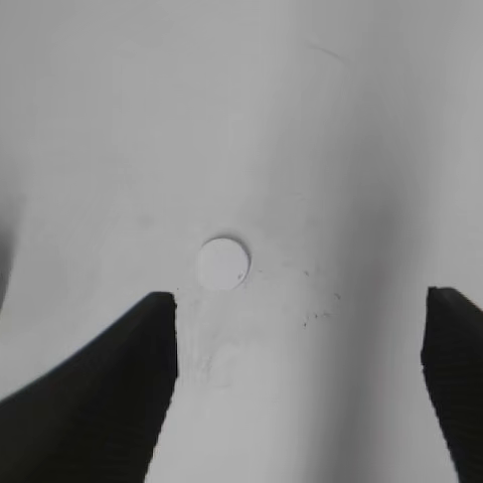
I need to line up with the cap. How far sideways in mm? Answer in JSON. Use signs: + is right.

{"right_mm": -55}

how far forward must the claw go to be level with the cap
Report lengths in mm. Answer in JSON.

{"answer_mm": 223}

